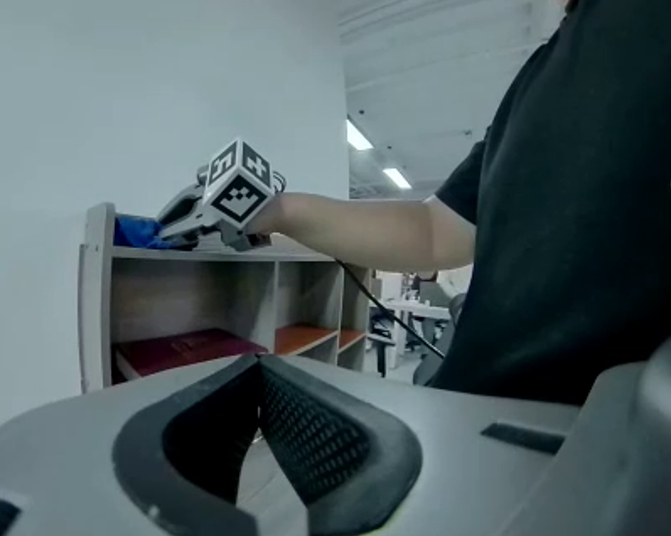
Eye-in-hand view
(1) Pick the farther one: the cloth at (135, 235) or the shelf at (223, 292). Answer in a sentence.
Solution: Of the cloth at (135, 235) and the shelf at (223, 292), the one sitting further away is the shelf.
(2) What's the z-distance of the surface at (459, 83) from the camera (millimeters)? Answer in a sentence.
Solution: The camera is separated from the surface at (459, 83) by 2091 mm.
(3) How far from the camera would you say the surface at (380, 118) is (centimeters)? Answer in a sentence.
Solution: The surface at (380, 118) sits 280 cm from the camera.
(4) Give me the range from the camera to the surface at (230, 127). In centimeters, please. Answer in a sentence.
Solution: The estimated depth of the surface at (230, 127) from the camera is 50 cm.
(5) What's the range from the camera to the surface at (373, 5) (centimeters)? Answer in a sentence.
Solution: The surface at (373, 5) has a depth from the camera of 122 cm.
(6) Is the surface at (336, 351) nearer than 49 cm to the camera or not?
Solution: Nope.
